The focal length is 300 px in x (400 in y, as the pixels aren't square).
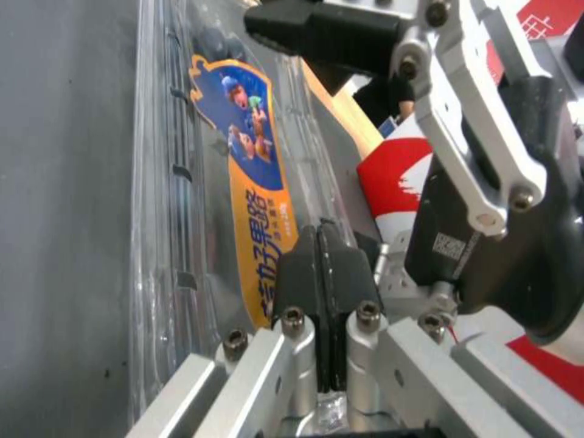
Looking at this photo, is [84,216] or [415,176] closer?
[84,216]

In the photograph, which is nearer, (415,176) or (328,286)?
(328,286)

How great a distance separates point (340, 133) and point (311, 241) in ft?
1.148

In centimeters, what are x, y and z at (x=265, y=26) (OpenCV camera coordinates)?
(-1.0, -5.3, 10.6)

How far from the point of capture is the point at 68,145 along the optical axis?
0.375ft

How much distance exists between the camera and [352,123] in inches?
21.90

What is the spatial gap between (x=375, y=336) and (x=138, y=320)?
8.2 centimetres

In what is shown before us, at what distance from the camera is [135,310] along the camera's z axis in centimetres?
10.6

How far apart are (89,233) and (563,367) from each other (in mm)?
317

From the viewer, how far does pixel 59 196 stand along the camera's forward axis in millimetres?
103

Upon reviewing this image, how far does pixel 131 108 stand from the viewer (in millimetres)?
148

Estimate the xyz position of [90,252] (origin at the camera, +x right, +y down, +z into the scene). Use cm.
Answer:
(-7.1, 0.8, 10.3)

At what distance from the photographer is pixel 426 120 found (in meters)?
0.081

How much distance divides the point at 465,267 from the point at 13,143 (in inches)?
6.73

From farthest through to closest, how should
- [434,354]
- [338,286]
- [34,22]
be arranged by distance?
[34,22] > [338,286] > [434,354]

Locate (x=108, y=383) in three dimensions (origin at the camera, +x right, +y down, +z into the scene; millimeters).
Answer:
(-56, 37, 90)

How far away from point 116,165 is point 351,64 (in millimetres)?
102

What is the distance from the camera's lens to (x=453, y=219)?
113mm

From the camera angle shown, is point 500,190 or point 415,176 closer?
point 500,190

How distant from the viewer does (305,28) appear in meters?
0.099

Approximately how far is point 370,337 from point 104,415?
0.079 meters

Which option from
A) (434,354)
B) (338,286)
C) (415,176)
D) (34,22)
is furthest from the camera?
(415,176)

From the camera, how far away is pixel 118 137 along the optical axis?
0.134 meters
